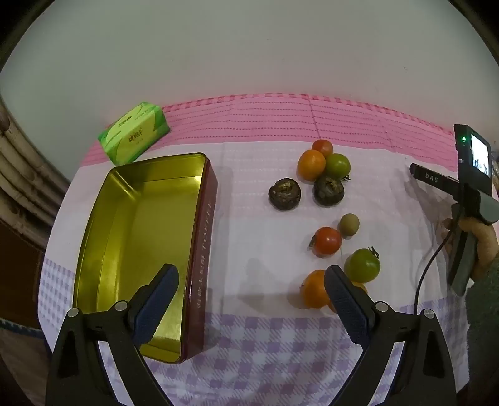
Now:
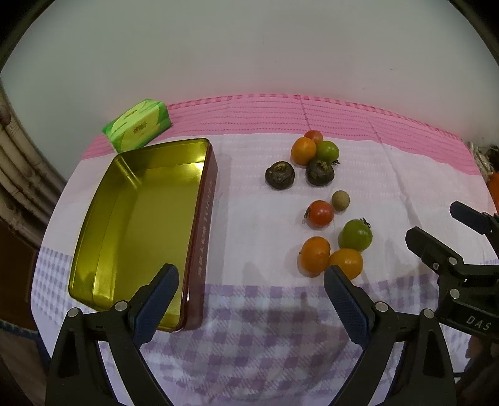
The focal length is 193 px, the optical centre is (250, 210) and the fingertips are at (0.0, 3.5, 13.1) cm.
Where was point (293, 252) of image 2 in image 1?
[296, 282]
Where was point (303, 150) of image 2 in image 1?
[311, 165]
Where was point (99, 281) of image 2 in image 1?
[102, 295]
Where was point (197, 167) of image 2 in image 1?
[197, 180]
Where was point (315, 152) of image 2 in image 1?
[324, 168]
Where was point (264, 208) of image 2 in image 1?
[267, 232]
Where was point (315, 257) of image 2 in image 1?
[318, 294]
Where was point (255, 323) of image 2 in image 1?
[254, 352]
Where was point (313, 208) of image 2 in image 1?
[319, 236]
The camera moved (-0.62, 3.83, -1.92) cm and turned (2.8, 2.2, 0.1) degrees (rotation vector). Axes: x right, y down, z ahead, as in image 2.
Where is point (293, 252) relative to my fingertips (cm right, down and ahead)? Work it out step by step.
Match in image 1: (296, 282)
Lens distortion: too large to triangulate
Depth by eye: about 20.5 cm
Right of the camera: about 4.8 cm
Down from the camera: about 4.6 cm
From the fingertips = (right, down, depth) - fingertips = (4.8, 4.6, 20.5) - (0.0, 3.5, 13.1) = (4.8, 1.1, 7.4) cm
Is that point where the fingertips would close? no
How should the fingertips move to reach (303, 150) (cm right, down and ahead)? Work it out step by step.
Match in image 1: (311, 165)
Lens distortion: too large to triangulate
Depth by eye: about 24.7 cm
Right of the camera: about 7.3 cm
Down from the camera: about -8.2 cm
From the fingertips = (right, down, depth) - fingertips = (7.3, -8.2, 24.7) - (0.0, 3.5, 13.1) = (7.3, -11.7, 11.6) cm
Is that point where the fingertips would close? no
